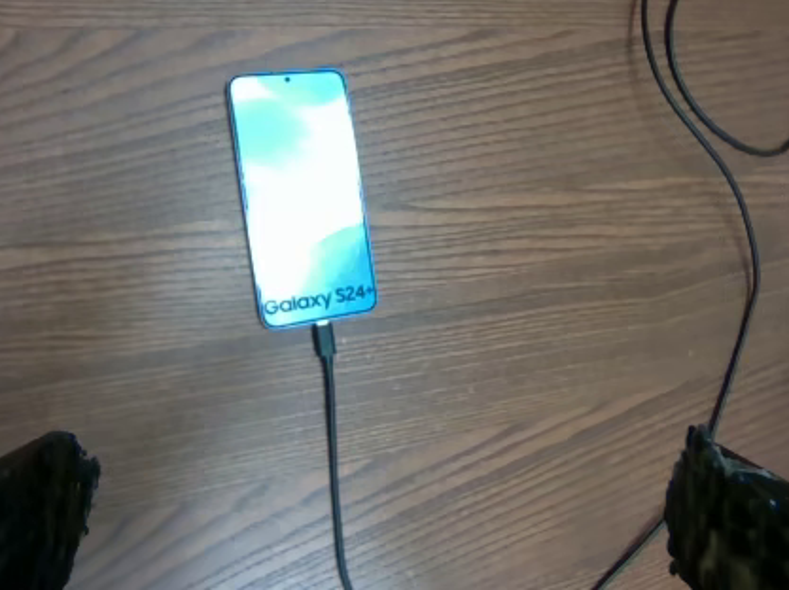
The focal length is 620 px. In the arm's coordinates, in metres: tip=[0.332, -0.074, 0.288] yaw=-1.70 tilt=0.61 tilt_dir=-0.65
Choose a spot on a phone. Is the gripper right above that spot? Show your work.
Phone: at (292, 114)
Spot straight below the gripper: (223, 335)
Gap right in the image ≈ 0.038 m
Gap up in the image ≈ 0.138 m
Image right, in the arm's axes = (cos(yaw), sin(yaw)) = (cos(-1.70), sin(-1.70)) = (-0.129, -0.992)
Image up, in the arm's axes = (-sin(yaw), cos(yaw)) = (0.992, -0.129)
Move = gap right × image right + gap up × image up = 0.038 × (-0.129, -0.992) + 0.138 × (0.992, -0.129) = (0.132, -0.055) m
Goal = tip + move = (0.332, -0.074) + (0.132, -0.055) = (0.464, -0.129) m
Length of the move = √(0.132² + (-0.055)²) = 0.143 m
Lined up (within 0.02 m)? 0.143 ≥ 0.02, so no
